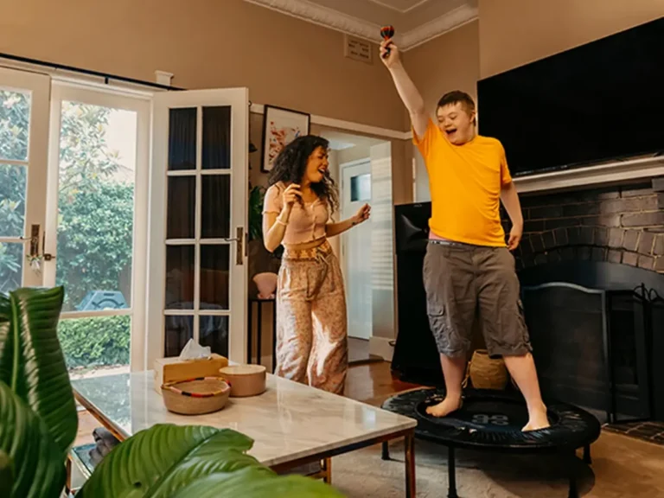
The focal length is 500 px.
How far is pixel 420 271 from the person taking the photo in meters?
3.63

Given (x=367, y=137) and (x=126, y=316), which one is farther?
(x=367, y=137)

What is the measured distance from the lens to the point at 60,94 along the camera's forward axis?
9.97 feet

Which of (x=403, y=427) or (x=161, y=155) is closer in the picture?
(x=403, y=427)

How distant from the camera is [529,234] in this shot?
10.6 feet

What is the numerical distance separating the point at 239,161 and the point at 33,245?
1.29m

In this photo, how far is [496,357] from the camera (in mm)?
3088

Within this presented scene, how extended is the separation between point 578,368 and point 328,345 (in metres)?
1.74

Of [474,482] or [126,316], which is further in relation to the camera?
[126,316]

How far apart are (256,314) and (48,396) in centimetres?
317

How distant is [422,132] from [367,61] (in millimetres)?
2664

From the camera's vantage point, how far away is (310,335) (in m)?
2.01

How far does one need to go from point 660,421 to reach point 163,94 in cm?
344

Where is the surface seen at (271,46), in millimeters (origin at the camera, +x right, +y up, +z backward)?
(-466, 1550, -3824)

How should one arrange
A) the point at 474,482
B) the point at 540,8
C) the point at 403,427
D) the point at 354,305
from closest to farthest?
the point at 403,427 < the point at 474,482 < the point at 540,8 < the point at 354,305

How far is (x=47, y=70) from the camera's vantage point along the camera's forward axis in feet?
9.56

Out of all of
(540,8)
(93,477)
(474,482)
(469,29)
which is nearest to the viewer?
(93,477)

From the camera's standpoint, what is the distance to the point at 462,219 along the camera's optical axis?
193 cm

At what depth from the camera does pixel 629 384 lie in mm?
2707

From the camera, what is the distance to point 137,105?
131 inches

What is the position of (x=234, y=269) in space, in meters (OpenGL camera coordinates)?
(-0.63, -0.13, -3.22)

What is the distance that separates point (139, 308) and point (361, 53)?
9.18 feet

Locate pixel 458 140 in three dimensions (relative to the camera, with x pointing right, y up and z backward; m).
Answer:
(0.50, 0.43, -1.97)
